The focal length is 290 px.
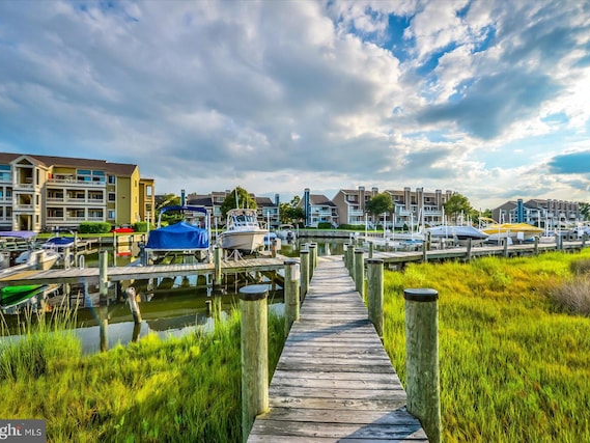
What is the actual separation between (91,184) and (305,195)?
3721 cm

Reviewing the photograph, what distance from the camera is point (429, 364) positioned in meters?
2.44

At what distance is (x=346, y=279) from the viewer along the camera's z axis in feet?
30.2

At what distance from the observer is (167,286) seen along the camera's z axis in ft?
45.8

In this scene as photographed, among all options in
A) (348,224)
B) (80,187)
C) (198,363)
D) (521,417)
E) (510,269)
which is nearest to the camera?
(521,417)

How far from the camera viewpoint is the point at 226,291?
13070mm

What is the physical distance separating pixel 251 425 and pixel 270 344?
2.77 meters

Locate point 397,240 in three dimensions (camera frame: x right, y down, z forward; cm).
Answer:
(859, 158, 2404)

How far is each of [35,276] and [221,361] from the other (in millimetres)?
8940

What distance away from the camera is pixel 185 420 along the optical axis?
349 centimetres

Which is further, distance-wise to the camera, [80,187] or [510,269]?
[80,187]

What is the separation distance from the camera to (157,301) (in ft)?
37.7

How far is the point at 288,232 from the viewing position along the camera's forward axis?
136 ft

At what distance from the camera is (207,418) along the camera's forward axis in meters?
3.46

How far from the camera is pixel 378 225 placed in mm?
59512

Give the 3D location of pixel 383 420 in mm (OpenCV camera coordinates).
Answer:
(785, 1763, 2559)

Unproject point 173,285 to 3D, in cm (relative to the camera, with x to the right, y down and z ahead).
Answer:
(-569, 305, 1407)

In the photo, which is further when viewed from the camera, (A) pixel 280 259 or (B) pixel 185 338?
(A) pixel 280 259

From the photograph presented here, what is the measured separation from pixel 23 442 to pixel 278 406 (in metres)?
2.82

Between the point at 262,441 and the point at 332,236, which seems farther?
the point at 332,236

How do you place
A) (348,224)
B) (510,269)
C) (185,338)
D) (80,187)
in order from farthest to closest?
(348,224), (80,187), (510,269), (185,338)

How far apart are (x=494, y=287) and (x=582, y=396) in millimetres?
7385

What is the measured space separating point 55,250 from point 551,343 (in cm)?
2187
